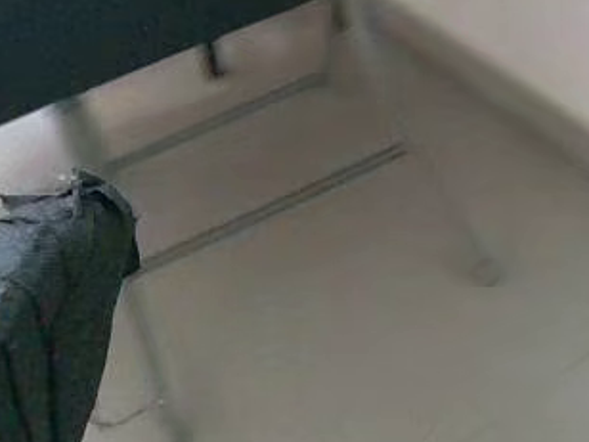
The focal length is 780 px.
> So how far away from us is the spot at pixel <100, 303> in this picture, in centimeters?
around 9.2 centimeters
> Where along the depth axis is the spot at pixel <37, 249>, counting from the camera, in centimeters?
around 8.1 centimeters
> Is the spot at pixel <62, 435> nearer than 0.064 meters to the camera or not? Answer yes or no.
no
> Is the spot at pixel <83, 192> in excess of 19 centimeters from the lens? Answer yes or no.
no
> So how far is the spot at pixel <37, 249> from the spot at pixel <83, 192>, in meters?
around 0.014 meters
